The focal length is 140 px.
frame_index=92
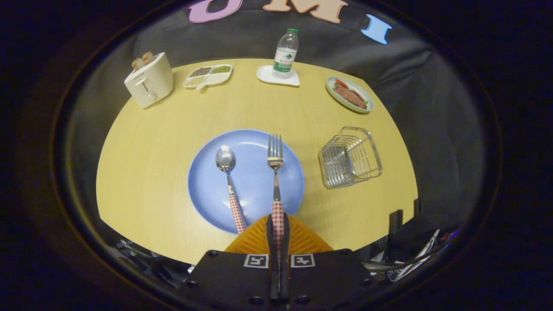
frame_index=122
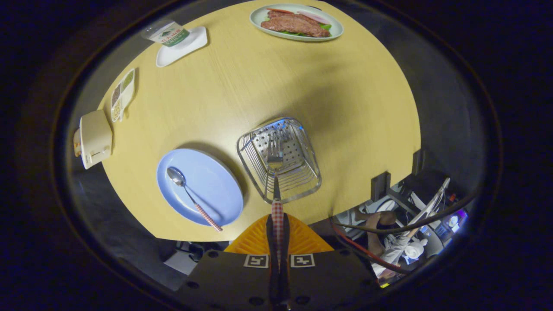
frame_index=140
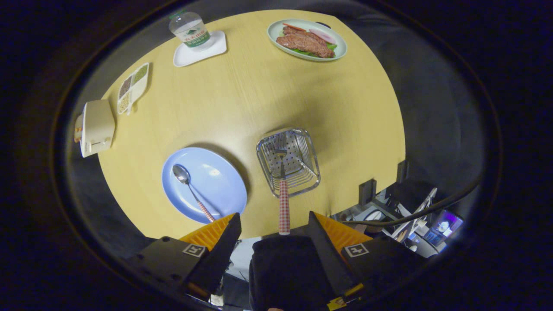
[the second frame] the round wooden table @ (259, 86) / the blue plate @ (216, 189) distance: 24.8 cm
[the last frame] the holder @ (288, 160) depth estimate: 29.2 cm
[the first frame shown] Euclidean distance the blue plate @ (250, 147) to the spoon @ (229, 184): 9.5 cm
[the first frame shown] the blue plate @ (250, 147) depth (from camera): 27.9 cm
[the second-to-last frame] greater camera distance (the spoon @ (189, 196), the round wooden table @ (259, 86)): the spoon
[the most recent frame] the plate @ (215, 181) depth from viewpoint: 28.7 cm
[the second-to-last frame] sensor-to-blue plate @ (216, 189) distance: 27.2 cm
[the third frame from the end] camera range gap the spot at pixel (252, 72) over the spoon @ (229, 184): 17.2 cm
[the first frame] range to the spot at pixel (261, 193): 24.5 cm
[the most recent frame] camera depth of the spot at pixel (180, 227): 32.3 cm
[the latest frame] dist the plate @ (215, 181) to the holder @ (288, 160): 16.7 cm
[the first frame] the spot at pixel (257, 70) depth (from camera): 40.9 cm
